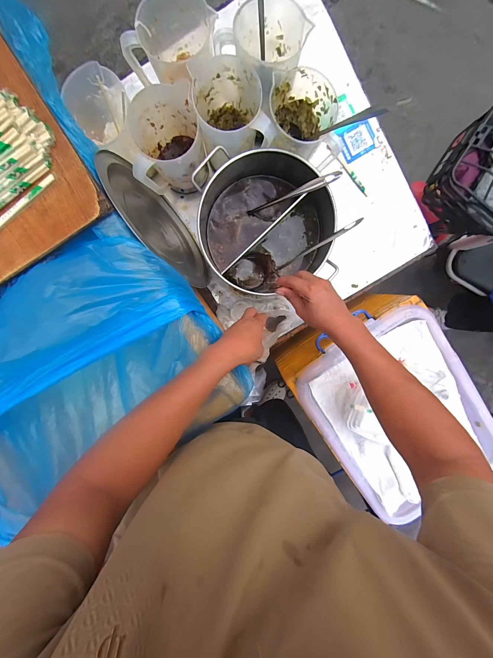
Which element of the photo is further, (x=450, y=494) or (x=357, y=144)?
(x=357, y=144)

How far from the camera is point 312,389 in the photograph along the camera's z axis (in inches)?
25.10

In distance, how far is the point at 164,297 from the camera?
455mm

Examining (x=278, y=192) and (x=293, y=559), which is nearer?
(x=293, y=559)

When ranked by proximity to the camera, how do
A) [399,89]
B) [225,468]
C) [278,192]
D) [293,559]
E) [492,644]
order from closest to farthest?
[492,644] → [293,559] → [225,468] → [278,192] → [399,89]

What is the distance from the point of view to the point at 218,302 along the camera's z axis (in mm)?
770

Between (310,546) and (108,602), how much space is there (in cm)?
20.1

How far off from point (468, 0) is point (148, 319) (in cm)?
206.5

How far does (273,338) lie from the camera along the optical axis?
2.221 feet

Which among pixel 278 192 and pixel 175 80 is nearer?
pixel 175 80

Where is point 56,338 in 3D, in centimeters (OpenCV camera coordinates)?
(-29.7, 1.4, 42.0)

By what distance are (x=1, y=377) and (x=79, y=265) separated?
0.221 meters

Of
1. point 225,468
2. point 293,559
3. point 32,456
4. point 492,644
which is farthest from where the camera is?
point 32,456

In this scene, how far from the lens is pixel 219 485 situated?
319 mm

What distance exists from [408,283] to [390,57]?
3.794 ft

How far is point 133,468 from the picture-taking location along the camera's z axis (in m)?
0.321

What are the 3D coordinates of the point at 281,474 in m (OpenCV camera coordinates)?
(0.048, 0.199, 0.368)

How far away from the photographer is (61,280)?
0.425 meters

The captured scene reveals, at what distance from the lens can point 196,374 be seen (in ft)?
1.319

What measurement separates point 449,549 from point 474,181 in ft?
3.055

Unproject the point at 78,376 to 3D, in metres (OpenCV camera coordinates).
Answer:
(-0.343, 0.098, 0.550)

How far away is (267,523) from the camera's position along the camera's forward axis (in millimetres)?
288

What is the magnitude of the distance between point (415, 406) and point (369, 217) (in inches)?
22.32
